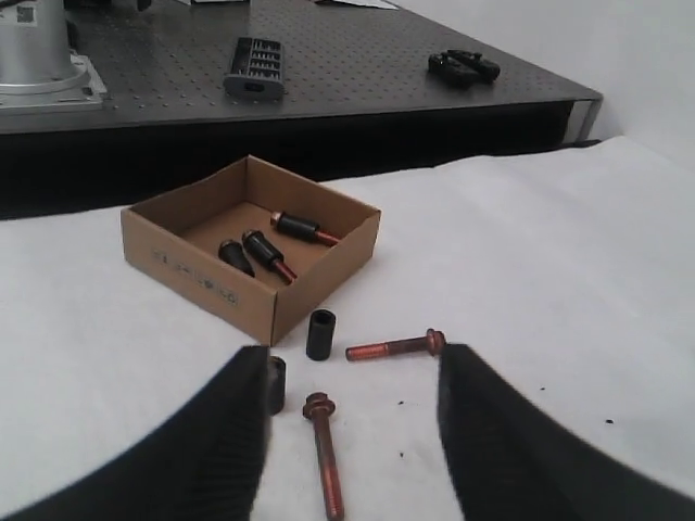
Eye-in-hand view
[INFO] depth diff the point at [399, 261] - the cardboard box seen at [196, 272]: 10.2 cm.
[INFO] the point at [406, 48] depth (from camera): 93.5 cm.
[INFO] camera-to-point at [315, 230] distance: 48.3 cm.
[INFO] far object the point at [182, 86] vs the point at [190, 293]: The point at [182, 86].
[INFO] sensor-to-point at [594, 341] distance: 43.2 cm.
